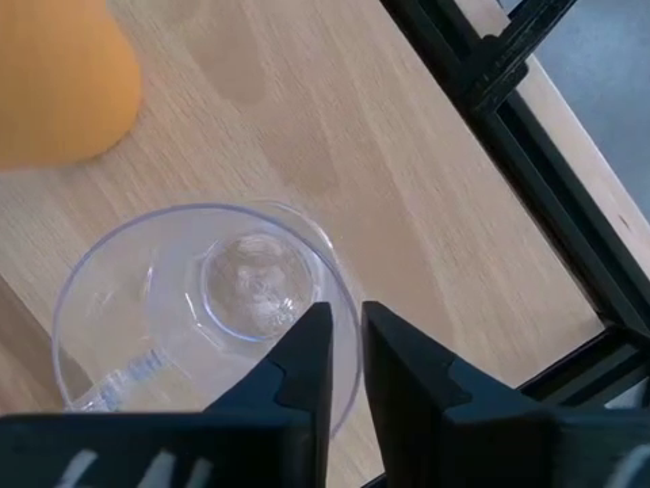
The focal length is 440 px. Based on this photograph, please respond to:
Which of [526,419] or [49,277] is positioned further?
[49,277]

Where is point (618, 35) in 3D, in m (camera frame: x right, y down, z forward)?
(0.641, -0.456, 0.982)

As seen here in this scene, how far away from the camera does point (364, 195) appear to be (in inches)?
6.99

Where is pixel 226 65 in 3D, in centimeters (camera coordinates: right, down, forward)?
(-3.9, -7.0, 17.2)

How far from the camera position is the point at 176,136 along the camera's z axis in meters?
0.18

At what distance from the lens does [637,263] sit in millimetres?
208

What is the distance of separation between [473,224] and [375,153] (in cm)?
4.8

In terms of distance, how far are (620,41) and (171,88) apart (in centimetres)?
114.2

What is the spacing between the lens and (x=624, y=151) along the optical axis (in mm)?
1013

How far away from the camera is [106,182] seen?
179 mm

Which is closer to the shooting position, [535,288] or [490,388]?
[490,388]

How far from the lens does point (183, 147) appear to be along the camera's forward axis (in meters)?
0.18

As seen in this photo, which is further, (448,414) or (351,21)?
(351,21)

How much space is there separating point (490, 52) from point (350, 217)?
94 millimetres

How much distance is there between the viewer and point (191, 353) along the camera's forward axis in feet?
0.73

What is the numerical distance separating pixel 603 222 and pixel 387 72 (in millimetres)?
120

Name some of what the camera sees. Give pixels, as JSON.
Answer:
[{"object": "tiny clear glass", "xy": [206, 319]}]

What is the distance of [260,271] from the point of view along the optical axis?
183 mm
